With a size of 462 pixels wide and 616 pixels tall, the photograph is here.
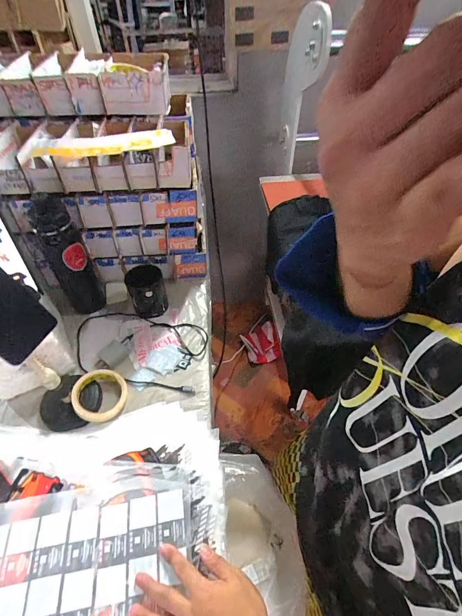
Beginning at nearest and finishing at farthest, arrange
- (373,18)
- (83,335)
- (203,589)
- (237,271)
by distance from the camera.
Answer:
(373,18)
(203,589)
(83,335)
(237,271)

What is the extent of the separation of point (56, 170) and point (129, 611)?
694mm

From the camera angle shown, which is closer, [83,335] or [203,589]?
[203,589]

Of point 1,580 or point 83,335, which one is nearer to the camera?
point 1,580

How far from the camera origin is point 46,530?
44.6cm

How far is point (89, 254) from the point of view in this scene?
742 mm

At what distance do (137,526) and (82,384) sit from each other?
0.867 ft

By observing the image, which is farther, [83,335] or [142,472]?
[83,335]

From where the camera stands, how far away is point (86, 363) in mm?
676

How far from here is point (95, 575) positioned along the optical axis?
418 millimetres

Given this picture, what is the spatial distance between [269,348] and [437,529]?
136.2 centimetres

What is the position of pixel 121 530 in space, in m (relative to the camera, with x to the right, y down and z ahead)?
(-0.157, 0.318, 0.450)

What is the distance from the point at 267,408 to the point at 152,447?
36.59 inches

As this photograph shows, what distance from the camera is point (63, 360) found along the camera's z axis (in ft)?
1.98

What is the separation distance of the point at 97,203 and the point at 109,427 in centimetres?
43.7

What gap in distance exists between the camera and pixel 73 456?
527 mm

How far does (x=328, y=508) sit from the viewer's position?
1.148 ft

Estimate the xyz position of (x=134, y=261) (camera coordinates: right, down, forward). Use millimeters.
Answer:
(-238, -115, 776)

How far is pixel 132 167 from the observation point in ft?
1.96

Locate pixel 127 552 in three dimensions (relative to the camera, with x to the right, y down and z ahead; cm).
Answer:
(-14.3, 33.8, 43.4)

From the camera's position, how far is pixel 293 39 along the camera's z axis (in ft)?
2.61

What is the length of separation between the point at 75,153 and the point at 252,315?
1272 millimetres

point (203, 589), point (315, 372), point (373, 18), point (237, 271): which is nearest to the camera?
point (373, 18)
